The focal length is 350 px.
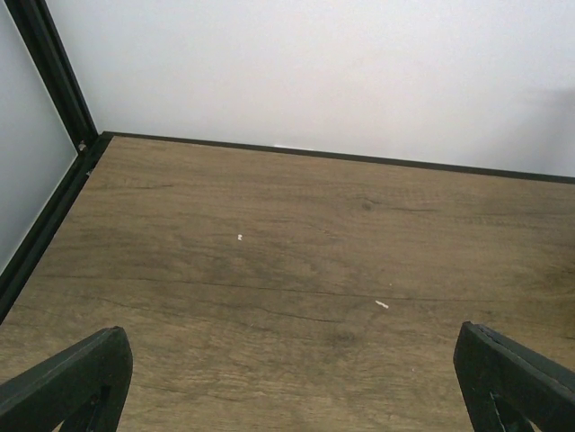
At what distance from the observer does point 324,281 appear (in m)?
0.402

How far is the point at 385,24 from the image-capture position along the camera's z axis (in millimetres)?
418

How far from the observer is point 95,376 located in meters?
0.079

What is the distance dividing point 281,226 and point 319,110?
18.8 centimetres

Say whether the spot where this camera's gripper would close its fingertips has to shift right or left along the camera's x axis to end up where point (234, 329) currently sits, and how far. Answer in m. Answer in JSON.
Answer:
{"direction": "left", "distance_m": 0.059}

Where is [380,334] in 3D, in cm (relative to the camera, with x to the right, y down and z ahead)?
(9.4, 12.0, 36.8)

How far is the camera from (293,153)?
554 mm

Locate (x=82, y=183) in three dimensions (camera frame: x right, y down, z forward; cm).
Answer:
(-28.5, -4.9, 47.5)

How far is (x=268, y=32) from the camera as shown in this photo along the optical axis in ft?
1.417

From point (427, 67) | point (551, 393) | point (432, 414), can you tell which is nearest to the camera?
point (551, 393)

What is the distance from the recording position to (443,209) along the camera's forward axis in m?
0.492

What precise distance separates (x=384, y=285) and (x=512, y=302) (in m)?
0.151

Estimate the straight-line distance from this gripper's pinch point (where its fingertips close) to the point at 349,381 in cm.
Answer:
27.4

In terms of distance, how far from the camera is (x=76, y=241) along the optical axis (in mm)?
405

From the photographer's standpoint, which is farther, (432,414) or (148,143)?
(148,143)

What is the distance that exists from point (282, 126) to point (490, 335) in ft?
1.608

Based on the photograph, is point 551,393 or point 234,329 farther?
point 234,329

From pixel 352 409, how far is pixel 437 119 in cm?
40.8

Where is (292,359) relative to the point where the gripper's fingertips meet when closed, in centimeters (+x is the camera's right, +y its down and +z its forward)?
(0.1, 10.2, 24.8)

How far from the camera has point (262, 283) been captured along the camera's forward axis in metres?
0.393

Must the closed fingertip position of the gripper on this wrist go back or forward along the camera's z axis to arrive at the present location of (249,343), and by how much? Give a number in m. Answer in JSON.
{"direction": "forward", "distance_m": 0.254}

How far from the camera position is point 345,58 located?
0.453m

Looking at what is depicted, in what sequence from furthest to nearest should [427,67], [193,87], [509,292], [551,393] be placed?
[193,87] > [427,67] > [509,292] > [551,393]

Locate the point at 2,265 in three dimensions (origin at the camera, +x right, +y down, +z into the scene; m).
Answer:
(-0.348, 0.056, 0.419)

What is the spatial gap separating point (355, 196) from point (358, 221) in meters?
0.045

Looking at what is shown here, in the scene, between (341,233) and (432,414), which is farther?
(341,233)

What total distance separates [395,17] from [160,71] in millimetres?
312
